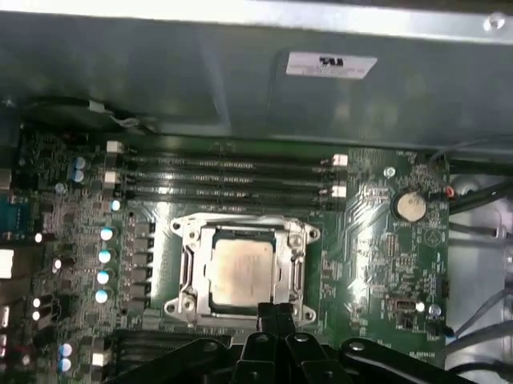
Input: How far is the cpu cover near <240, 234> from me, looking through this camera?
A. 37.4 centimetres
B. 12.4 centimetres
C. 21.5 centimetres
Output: C
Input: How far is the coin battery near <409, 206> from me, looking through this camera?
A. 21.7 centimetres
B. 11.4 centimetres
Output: A
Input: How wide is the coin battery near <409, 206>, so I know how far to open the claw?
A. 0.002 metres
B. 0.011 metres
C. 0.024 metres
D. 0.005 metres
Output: C
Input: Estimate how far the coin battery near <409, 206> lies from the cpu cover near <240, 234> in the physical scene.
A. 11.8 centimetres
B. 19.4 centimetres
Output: A
